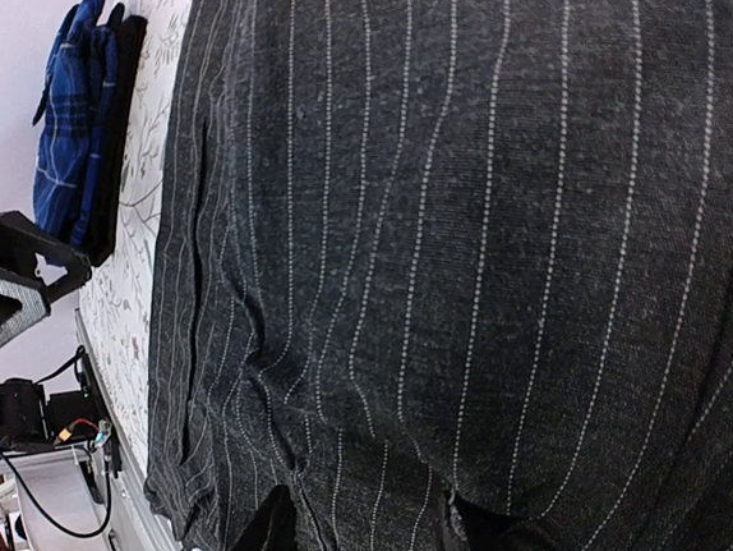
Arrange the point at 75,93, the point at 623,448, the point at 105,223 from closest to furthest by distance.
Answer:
the point at 623,448 → the point at 75,93 → the point at 105,223

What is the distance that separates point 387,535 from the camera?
10.1 cm

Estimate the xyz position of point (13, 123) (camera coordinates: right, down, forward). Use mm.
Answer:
(-494, -215, 445)

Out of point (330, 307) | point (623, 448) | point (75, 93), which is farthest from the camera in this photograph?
point (75, 93)

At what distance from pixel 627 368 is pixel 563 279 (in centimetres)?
1.9

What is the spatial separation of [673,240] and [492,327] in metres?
0.036

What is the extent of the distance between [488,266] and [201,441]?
6.60 inches

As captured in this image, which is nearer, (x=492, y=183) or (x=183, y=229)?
(x=492, y=183)

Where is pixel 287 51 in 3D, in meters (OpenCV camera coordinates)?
(-0.022, -0.063, 0.110)

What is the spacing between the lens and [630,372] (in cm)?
6.1

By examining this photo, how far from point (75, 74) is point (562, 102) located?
351 millimetres

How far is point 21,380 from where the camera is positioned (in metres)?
0.409

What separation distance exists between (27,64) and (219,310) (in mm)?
573

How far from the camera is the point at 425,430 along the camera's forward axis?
8.9cm

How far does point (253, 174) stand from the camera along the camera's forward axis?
0.125 meters

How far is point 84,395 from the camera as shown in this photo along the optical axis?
45.5 centimetres

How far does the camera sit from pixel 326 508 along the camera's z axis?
114 millimetres

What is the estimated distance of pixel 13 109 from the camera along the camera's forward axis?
1.433ft

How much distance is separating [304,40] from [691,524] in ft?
0.460

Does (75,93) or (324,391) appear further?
(75,93)

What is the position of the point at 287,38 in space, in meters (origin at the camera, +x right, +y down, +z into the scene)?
(-0.022, -0.067, 0.109)

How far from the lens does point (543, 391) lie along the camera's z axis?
0.235 feet

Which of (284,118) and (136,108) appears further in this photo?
(136,108)
